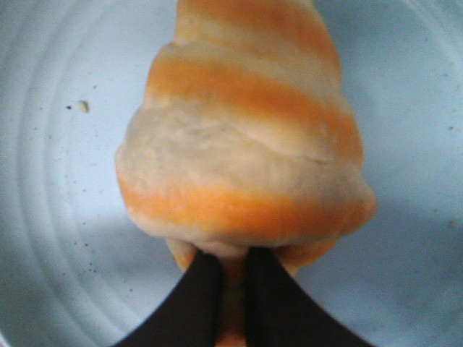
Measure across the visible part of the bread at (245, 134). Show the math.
True span ≈ 7.2 cm
Endpoints: (117, 164), (351, 110)
Span in the image = sqrt((351 - 117)^2 + (164 - 110)^2) = 240 px
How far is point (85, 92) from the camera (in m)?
0.125
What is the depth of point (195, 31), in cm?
10.1
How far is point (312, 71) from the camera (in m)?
0.104
